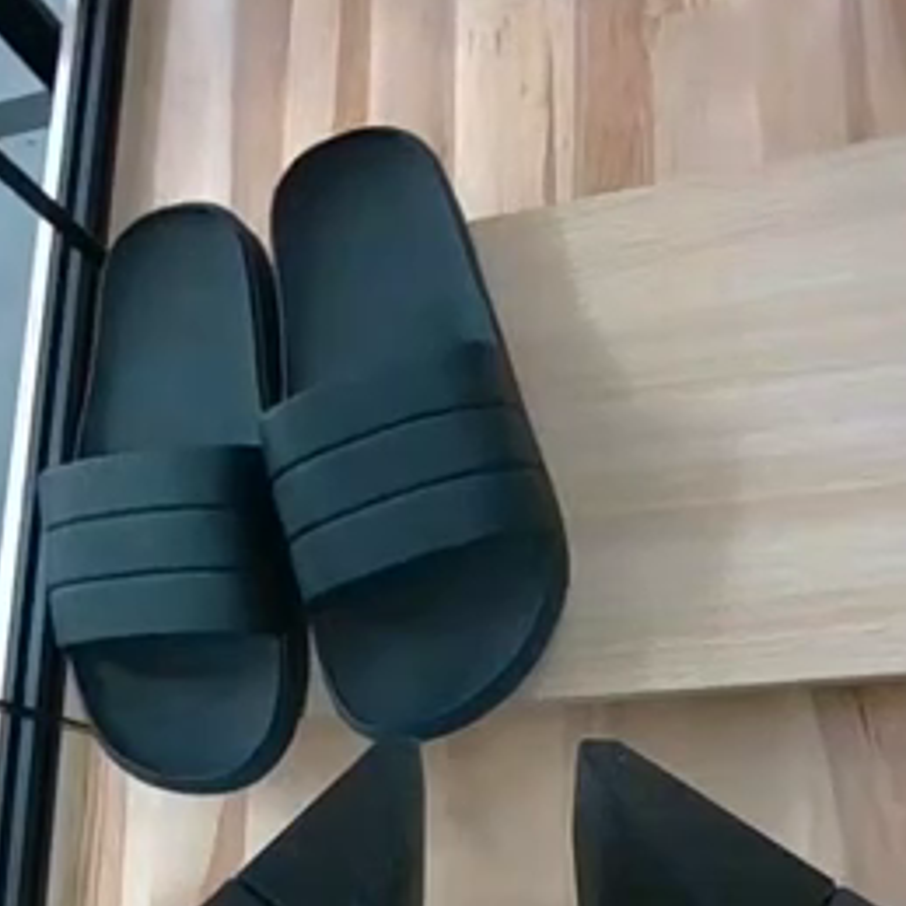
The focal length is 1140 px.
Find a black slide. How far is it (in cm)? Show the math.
Position in the image: (418, 508)
Endpoints: (270, 469), (519, 399)
Size in pixels = sqrt((519 - 270)^2 + (469 - 399)^2) = 259 px
True size: about 8.9 cm
Distance = focal length * true size / size in pixels = 1140 * 8.9 / 259 = 39.2 cm
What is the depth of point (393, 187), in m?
0.439
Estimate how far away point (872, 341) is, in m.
0.400
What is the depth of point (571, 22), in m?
0.530
